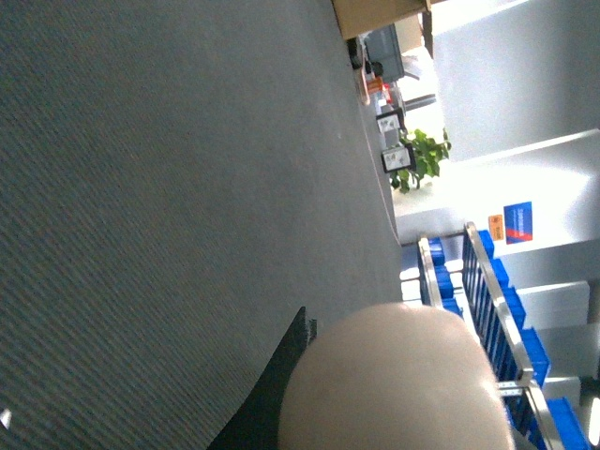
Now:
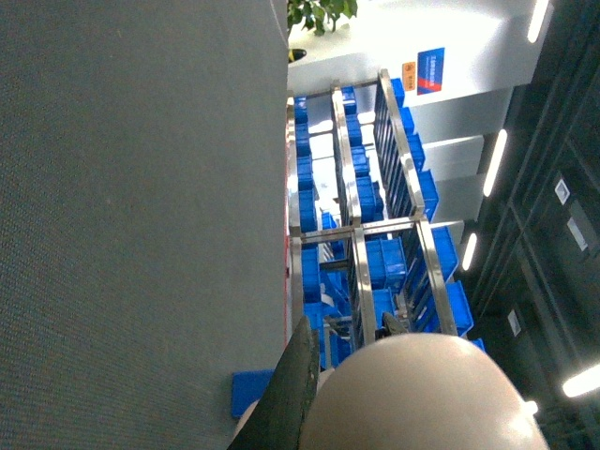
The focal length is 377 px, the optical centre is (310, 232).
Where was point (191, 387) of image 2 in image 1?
out of view
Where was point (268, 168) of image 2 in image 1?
hidden
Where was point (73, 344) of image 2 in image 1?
out of view
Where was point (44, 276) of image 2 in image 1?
out of view
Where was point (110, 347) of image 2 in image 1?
out of view
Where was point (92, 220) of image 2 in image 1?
out of view
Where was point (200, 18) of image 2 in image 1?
[362, 290]
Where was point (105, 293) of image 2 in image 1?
out of view
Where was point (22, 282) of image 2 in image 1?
out of view
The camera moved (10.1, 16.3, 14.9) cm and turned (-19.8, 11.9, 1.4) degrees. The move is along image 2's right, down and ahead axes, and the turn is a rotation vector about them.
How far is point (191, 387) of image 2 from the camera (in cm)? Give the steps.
Match in image 1: out of view, so can't triangulate
Depth ~ 34.8 cm
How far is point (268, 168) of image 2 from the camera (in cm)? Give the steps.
Match in image 1: hidden, so can't triangulate
Depth ~ 78.6 cm
